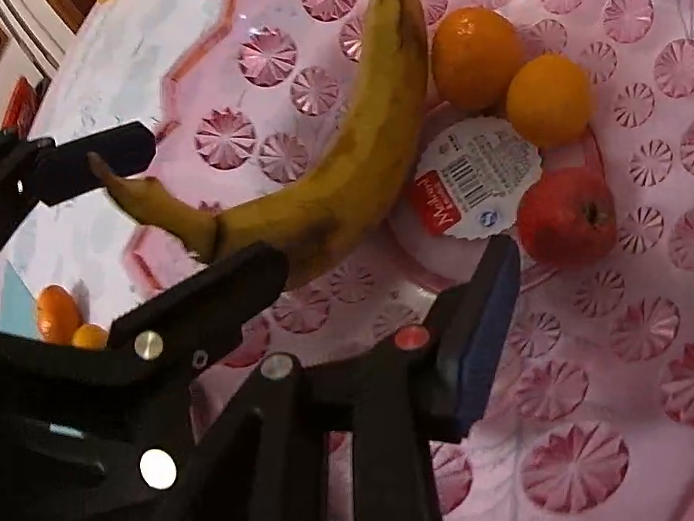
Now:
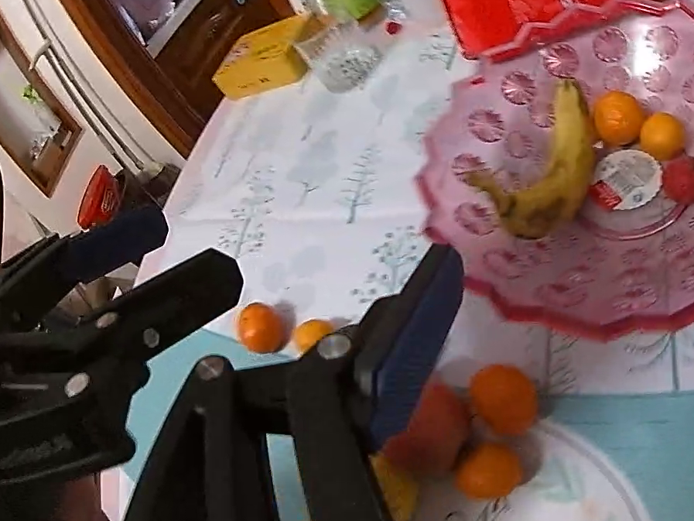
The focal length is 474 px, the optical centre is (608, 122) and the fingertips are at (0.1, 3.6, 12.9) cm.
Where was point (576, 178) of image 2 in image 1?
[369, 174]
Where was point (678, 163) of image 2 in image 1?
[572, 159]
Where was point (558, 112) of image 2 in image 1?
[364, 41]
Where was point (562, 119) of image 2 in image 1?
[365, 55]
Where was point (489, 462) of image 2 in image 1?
out of view
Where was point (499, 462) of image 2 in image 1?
out of view
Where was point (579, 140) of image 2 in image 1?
[389, 97]
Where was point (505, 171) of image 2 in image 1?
[283, 140]
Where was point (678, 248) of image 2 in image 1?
[541, 351]
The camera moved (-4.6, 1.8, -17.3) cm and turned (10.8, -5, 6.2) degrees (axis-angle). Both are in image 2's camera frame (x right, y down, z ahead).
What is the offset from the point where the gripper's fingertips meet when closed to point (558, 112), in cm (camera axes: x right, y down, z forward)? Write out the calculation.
Same point in image 1: (364, 41)
Lens distortion: too large to triangulate
Estimated depth ≈ 35.1 cm
Right of the camera = (x − centre x) × depth / focal length = (558 − 608) × 35.1 / 474 = -3.7 cm
Down from the camera = (y − centre y) × depth / focal length = (112 − 122) × 35.1 / 474 = -0.7 cm
Offset = (right, down, depth) − fingertips = (-3.7, -0.7, 35.1) − (0.1, 3.6, 12.9) = (-3.8, -4.3, 22.2) cm
If I closed now, would that point be between the fingertips? no
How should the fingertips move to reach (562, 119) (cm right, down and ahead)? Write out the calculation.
Same point in image 1: (365, 55)
Lens distortion: too large to triangulate
Estimated depth ≈ 34.7 cm
Right of the camera = (x − centre x) × depth / focal length = (562 − 608) × 34.7 / 474 = -3.4 cm
Down from the camera = (y − centre y) × depth / focal length = (119 − 122) × 34.7 / 474 = -0.2 cm
Offset = (right, down, depth) − fingertips = (-3.4, -0.2, 34.7) − (0.1, 3.6, 12.9) = (-3.5, -3.8, 21.8) cm
If I closed now, would that point be between the fingertips? no
